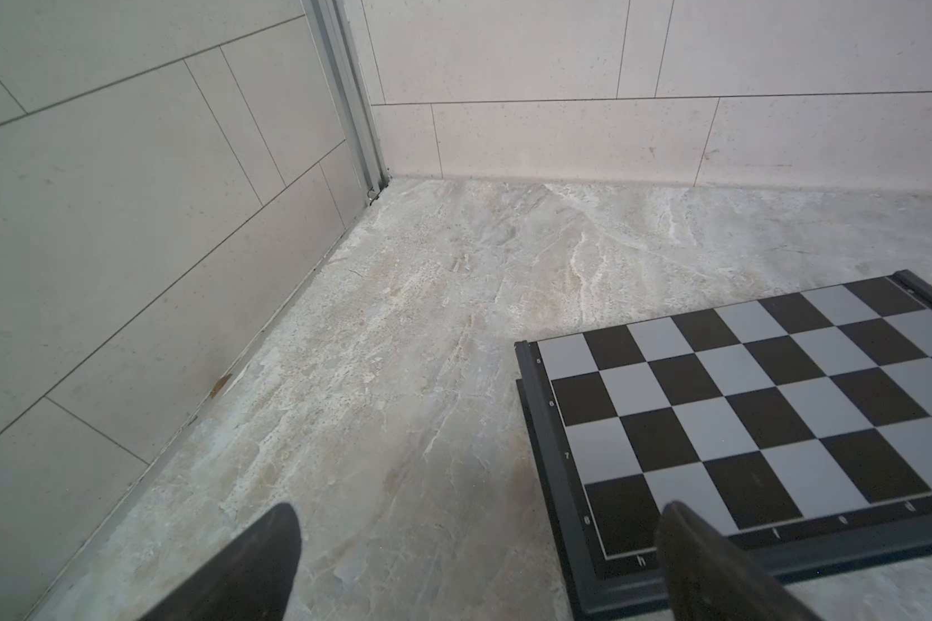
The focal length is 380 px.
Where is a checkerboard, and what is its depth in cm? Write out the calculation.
Position in the image: (814, 412)
Edge pixels: (769, 297), (816, 536)
Span in pixels = √((816 - 769)² + (536 - 297)²) = 244 px
Physical span ≈ 12.6 cm
Depth = focal length × physical span / span in pixels = 380 × 12.6 / 244 = 19.6 cm
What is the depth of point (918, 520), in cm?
14.7
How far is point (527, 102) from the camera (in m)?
0.418
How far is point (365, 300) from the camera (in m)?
0.324
